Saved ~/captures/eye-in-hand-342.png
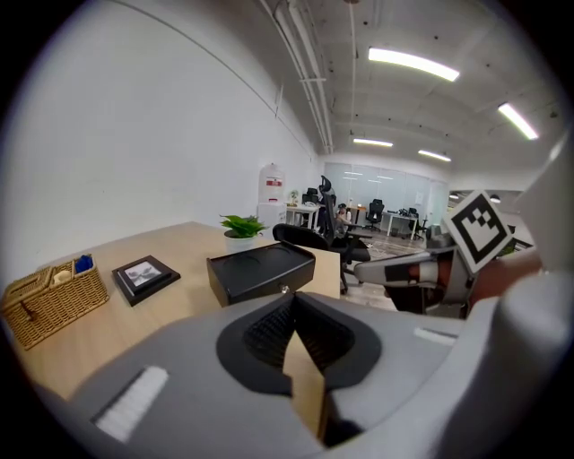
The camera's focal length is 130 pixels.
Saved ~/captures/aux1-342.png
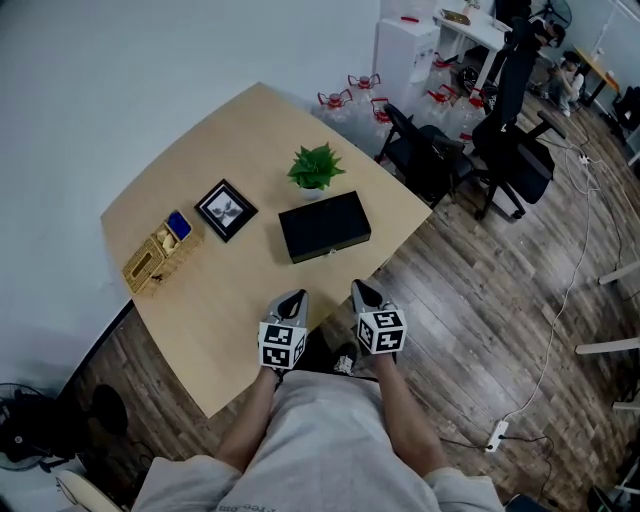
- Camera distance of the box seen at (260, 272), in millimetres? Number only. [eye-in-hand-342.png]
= 276
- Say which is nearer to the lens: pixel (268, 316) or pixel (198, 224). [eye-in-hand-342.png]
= pixel (268, 316)
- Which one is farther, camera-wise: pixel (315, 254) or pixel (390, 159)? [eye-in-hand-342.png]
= pixel (390, 159)
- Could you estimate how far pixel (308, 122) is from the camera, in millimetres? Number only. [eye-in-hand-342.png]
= 2946
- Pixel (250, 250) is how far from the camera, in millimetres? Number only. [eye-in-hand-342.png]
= 363
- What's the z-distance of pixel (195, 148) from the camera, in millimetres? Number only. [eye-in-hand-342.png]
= 756
